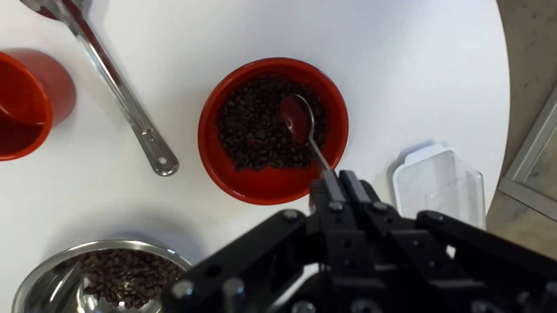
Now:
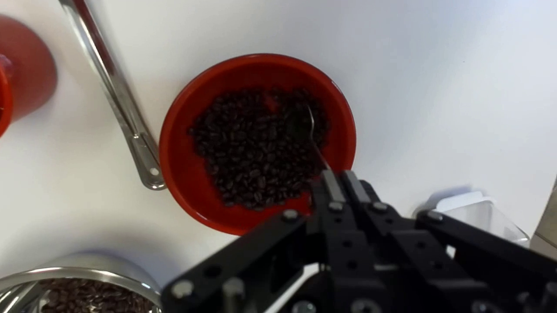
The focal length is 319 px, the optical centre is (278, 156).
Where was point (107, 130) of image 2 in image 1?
[120, 131]
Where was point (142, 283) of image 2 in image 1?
[167, 249]
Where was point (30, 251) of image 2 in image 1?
[70, 241]
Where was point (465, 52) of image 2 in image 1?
[406, 26]
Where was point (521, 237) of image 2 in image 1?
[477, 175]
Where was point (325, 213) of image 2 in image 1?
on the gripper
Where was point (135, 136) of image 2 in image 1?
[144, 132]
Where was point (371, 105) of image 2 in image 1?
[334, 82]
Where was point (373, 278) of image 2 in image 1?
on the gripper
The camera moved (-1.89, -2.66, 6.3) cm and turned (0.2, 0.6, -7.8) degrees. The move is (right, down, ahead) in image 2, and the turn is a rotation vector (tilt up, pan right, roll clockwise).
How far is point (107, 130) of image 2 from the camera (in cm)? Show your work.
Same point in image 1: (120, 131)
Lens distortion: small
Without the rotation = (120, 131) rotated by (-0.2, -0.6, 7.8) degrees = (121, 110)
Parallax in y = 110 − 130 = -20 px
Pixels from centre = 110 − 156 = -46 px
Depth = (focal length × move down − pixels from centre × move ahead) ÷ parallax = (319 × (-2.66) − (-46) × 6.3) ÷ (-20) = (-848.54 − (-289.8)) ÷ (-20) = -558.74 ÷ (-20) = 27.9 cm
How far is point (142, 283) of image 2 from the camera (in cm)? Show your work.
Same point in image 1: (167, 249)
Lens distortion: small
Without the rotation = (167, 249) rotated by (-0.2, -0.6, 7.8) degrees = (151, 234)
Parallax in y = 234 − 283 = -49 px
Pixels from centre = 234 − 156 = 78 px
Depth = (focal length × move down − pixels from centre × move ahead) ÷ parallax = (319 × (-2.66) − 78 × 6.3) ÷ (-49) = (-848.54 − 491.4) ÷ (-49) = -1339.94 ÷ (-49) = 27.3 cm
